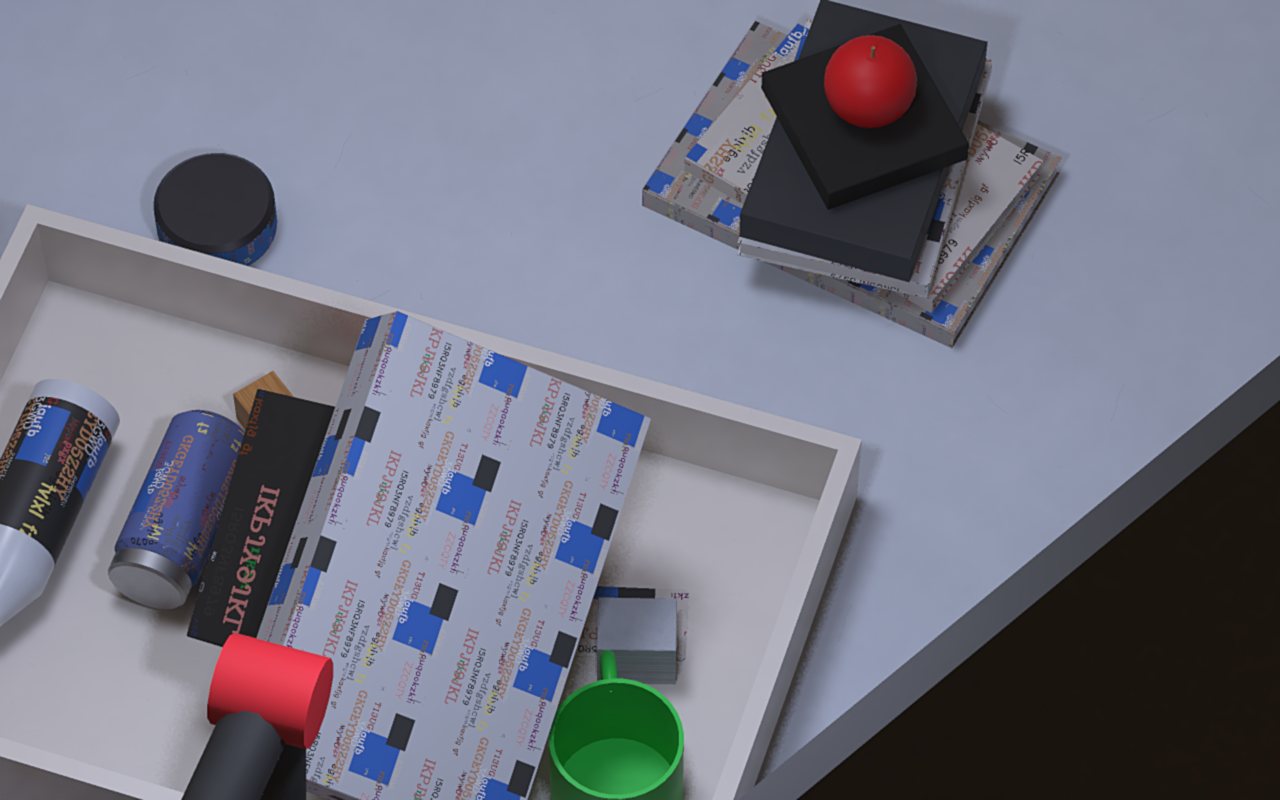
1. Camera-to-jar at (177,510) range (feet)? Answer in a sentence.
From the viewpoint of this photo, the jar at (177,510) is 9.9 feet away.
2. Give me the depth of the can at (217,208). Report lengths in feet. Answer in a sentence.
The z-distance from the camera to the can at (217,208) is 10.4 feet.
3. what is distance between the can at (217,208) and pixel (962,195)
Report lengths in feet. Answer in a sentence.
Pixel (962,195) lies at a distance from the can at (217,208) of about 1.7 feet.
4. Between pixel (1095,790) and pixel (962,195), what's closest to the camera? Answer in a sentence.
Looking at pixel (1095,790) and pixel (962,195), the camera sits closer to pixel (1095,790).
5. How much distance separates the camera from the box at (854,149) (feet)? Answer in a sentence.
From the viewpoint of this photo, the box at (854,149) is 10.2 feet away.
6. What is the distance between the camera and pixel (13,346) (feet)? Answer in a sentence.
The z-distance from the camera to pixel (13,346) is 10.3 feet.
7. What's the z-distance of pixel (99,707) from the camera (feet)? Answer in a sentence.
The distance from the camera to pixel (99,707) is 9.9 feet.
